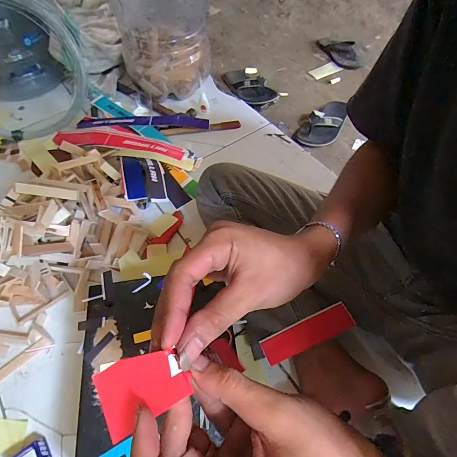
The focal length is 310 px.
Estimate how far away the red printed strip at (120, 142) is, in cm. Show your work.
Edges: (53, 137), (188, 154)
Real size ≈ 34.3 cm
Size in pixels = √((188 - 53)² + (154 - 137)²) = 136 px
Depth = focal length · real size / size in pixels = 310 · 34.3 / 136 = 78.2 cm
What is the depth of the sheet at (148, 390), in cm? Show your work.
Edges: (105, 419), (188, 372)
Real size ≈ 5.7 cm
Size in pixels = √((188 - 105)² + (419 - 372)²) = 95 px
Depth = focal length · real size / size in pixels = 310 · 5.7 / 95 = 18.6 cm
